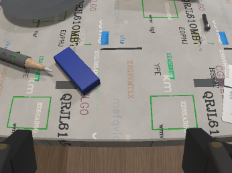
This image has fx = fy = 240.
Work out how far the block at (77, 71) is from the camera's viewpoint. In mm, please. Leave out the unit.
297

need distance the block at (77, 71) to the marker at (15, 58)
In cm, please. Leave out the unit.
9.2

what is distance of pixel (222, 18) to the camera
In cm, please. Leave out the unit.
35.2

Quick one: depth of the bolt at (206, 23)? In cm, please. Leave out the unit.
33.9

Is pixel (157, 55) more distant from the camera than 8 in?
yes

